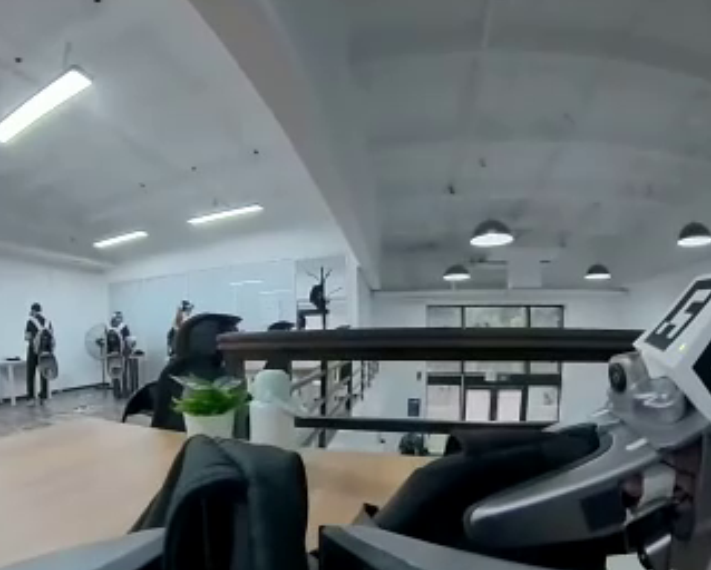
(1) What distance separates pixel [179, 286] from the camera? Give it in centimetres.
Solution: 551.2
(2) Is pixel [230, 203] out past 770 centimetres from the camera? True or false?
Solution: False.
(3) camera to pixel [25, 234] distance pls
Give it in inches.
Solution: 154.5
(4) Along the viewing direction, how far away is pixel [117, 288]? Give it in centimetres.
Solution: 538.5
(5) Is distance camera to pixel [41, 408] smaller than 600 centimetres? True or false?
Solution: True.
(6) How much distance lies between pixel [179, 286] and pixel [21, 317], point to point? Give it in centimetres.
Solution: 283.5
